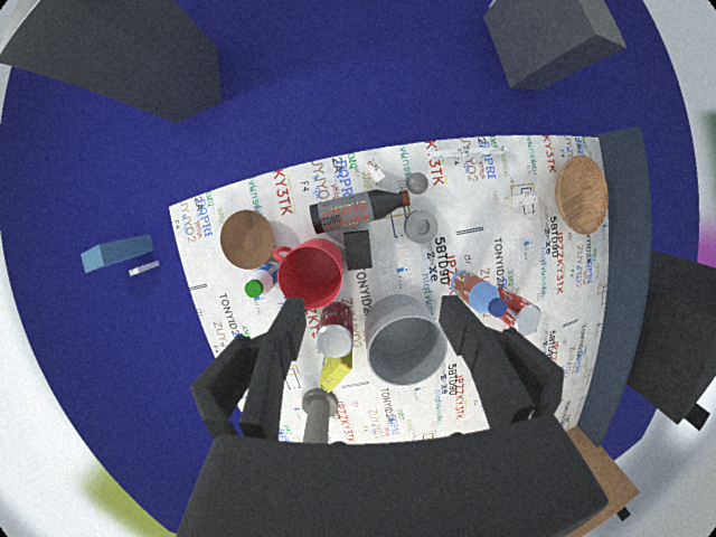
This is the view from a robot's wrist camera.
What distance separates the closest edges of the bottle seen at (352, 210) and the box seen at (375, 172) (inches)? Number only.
0.4
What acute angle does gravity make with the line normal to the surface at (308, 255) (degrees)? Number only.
0
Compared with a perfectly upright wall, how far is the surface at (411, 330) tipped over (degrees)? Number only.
90
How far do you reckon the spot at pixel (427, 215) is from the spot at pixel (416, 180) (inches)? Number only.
2.9
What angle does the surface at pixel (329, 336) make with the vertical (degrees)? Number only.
90
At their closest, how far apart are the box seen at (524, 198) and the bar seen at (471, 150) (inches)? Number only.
3.6
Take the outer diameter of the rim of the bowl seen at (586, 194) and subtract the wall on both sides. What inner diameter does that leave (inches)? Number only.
7.2
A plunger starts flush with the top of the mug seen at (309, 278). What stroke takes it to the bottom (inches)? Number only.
5.1
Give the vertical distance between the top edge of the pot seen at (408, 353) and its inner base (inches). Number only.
4.4
